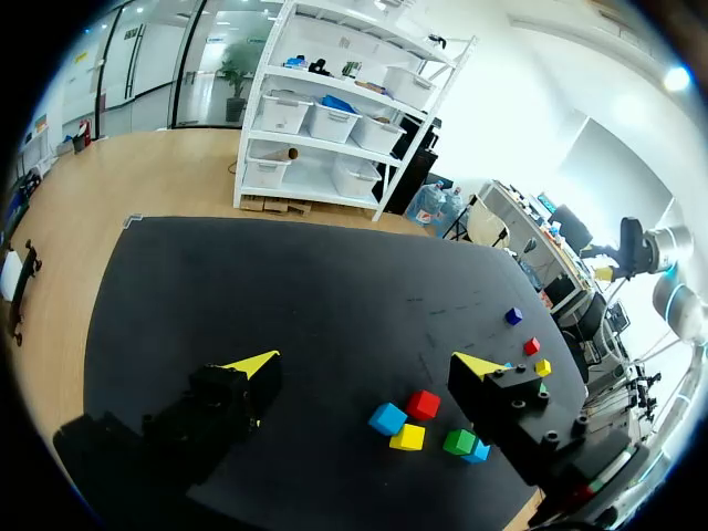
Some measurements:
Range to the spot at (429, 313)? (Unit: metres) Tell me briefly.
Somewhere near 0.41 m.
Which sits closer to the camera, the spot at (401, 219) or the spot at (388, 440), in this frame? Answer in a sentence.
Pretty sure it's the spot at (388, 440).
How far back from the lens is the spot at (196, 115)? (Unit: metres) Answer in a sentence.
I'd estimate 1.83 m.
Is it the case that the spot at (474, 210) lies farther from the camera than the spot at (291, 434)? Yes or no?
yes
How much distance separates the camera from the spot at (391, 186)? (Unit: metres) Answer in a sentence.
That's 1.71 m.
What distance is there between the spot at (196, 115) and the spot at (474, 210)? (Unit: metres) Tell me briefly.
3.29 m
